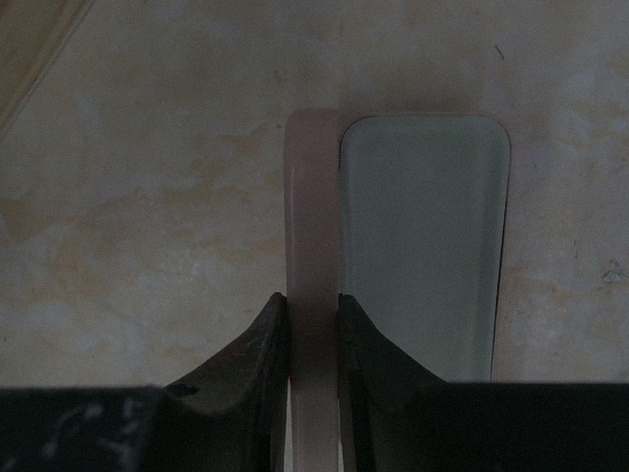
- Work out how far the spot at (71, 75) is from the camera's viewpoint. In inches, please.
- Close to 9.9 inches.
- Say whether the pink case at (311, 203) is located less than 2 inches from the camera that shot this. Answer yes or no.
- no
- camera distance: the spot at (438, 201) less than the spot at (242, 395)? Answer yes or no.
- no
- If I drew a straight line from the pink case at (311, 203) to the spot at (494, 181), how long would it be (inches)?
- Just about 4.9 inches.
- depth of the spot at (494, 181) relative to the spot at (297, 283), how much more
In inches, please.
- The spot at (494, 181) is farther by 3.2 inches.
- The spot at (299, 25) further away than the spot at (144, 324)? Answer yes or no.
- no
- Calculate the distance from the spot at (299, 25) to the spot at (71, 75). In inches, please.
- I get 5.2 inches.
